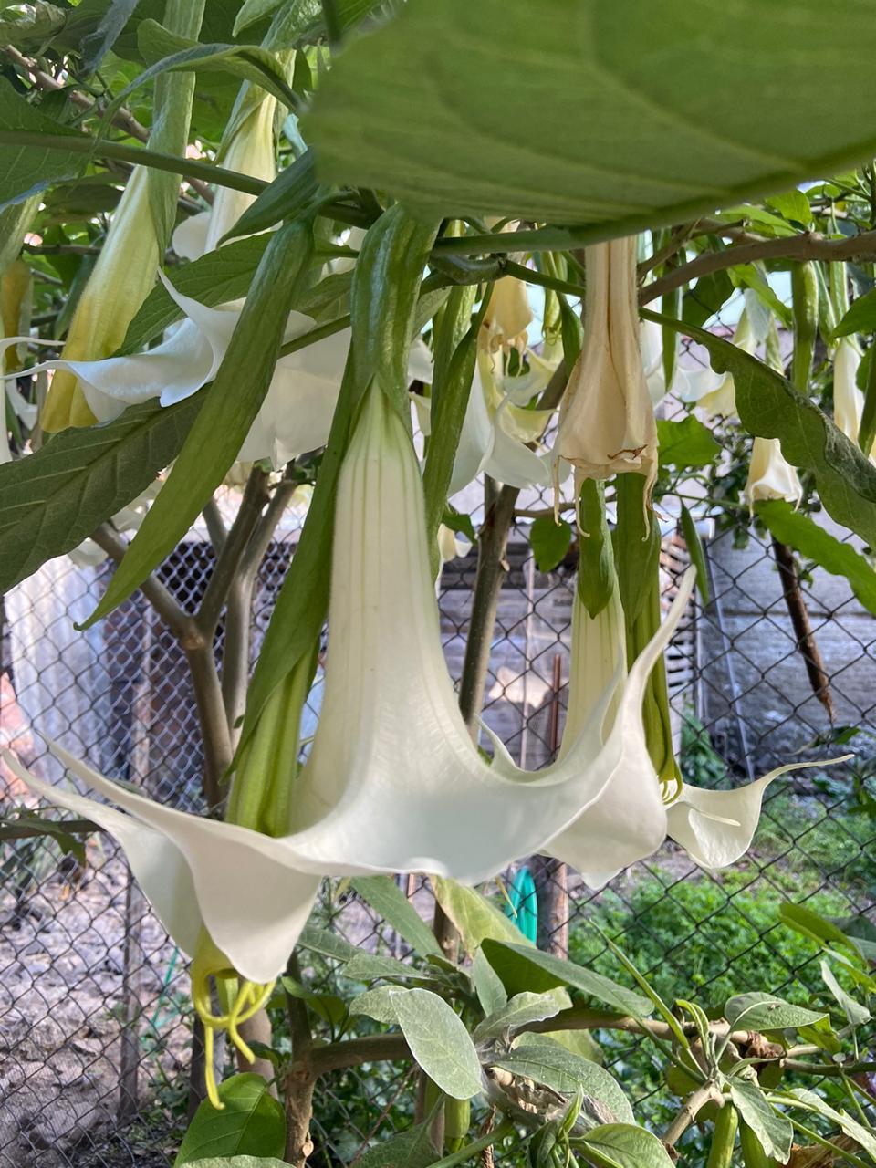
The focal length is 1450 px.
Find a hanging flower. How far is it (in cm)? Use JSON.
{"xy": [105, 303], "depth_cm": 80.7}
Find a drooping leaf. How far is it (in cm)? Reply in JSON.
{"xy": [220, 415], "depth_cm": 56.2}
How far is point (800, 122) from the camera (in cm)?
41.2
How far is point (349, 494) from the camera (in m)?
0.550
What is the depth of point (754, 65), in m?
0.398
